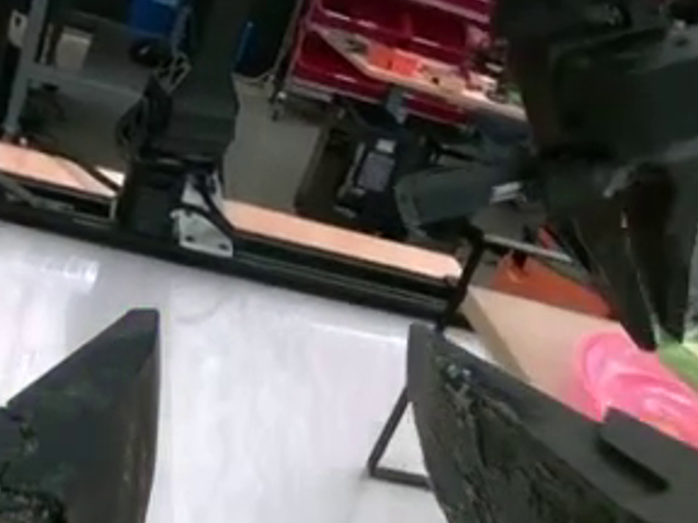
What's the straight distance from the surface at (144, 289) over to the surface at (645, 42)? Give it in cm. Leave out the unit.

42.3

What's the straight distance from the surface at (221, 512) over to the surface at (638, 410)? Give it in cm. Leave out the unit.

22.1

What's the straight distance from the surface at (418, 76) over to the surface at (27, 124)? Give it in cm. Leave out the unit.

153.7

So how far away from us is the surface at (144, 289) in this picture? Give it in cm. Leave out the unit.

62.3

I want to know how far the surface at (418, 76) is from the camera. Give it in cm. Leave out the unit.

315.4

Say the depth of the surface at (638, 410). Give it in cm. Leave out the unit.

40.5

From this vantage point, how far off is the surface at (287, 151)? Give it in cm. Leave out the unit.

369.9

